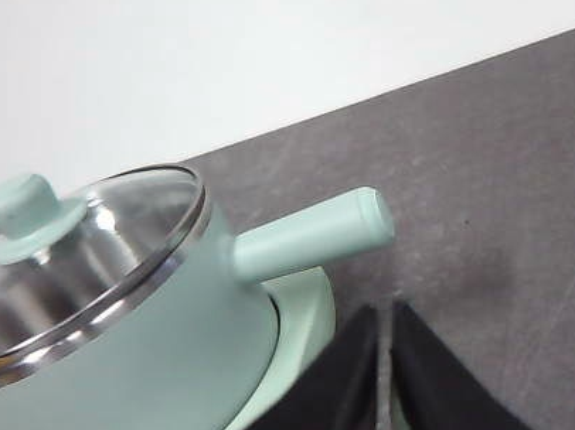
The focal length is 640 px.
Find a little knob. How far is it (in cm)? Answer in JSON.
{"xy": [19, 207], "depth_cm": 29.4}
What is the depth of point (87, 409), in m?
0.269
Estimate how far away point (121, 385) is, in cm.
27.1
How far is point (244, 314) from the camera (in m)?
0.320
